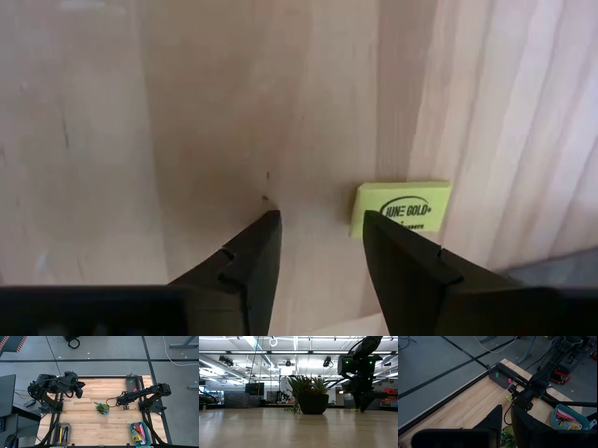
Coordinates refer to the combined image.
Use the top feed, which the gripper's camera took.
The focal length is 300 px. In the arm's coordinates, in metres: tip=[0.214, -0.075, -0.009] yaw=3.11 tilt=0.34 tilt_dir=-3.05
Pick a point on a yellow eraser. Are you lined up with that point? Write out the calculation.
Yellow eraser: at (402, 207)
Where the gripper would land: (320, 215)
Offset right in the picture ~ 0.032 m
Offset up in the picture ~ 0.001 m
Picture right, in the arm's axes = (cos(yaw), sin(yaw)) = (cos(3.11), sin(3.11)) = (-1.000, 0.032)
Picture up, in the arm's axes = (-sin(yaw), cos(yaw)) = (-0.032, -1.000)
Move = offset right * picture right + offset up * picture up = 0.032 * (-1.000, 0.032) + 0.001 * (-0.032, -1.000) = (-0.032, 0.000) m
Goal = tip + move = (0.214, -0.075) + (-0.032, 0.000) = (0.182, -0.075) m
Distance to move = sqrt((-0.032)**2 + 0.000**2) = 0.032 m
Lined up (within 0.02 m)? 0.032 >= 0.02, so no
